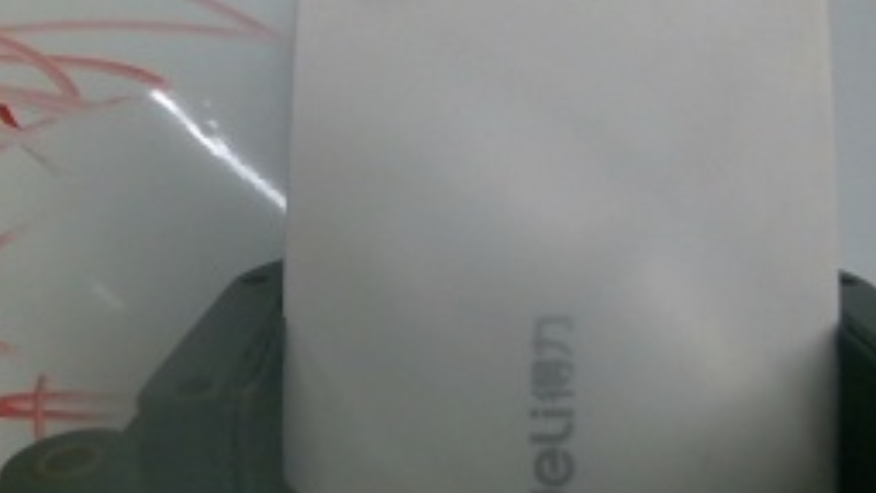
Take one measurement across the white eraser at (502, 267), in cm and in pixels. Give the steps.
Real size ≈ 5.8 cm
Edges: (287, 267), (836, 267)
Size in the image = 836 - 287 = 549 px
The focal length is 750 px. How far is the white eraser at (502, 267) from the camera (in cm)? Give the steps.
Distance from the camera = focal length * real size / size in the image = 750 * 5.8 / 549 = 7.9 cm
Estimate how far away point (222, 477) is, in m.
0.07
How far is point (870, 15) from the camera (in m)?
0.12
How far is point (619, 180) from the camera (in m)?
0.08
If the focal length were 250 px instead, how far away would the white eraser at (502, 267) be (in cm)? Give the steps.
Distance from the camera = focal length * real size / size in the image = 250 * 5.8 / 549 = 2.6 cm
